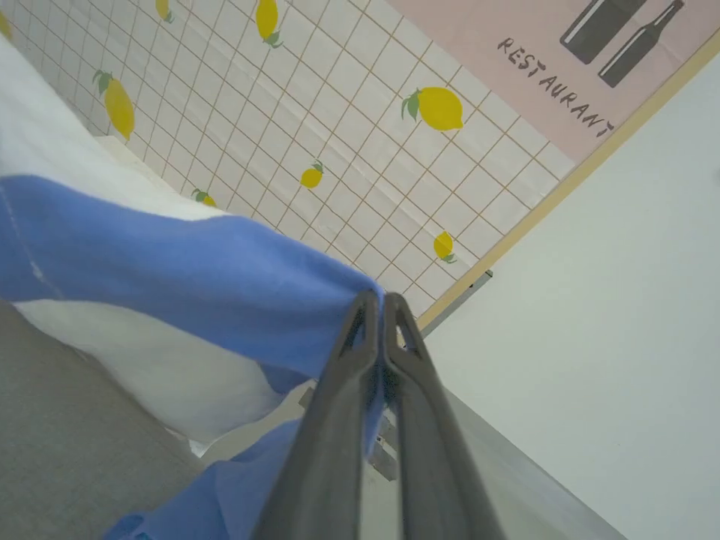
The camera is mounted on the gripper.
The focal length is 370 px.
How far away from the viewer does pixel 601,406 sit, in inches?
30.3 in
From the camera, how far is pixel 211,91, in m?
0.616 m
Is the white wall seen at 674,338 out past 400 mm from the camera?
yes
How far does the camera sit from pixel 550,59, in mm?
438 mm
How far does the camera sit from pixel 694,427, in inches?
28.2 in
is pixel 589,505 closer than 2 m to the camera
yes
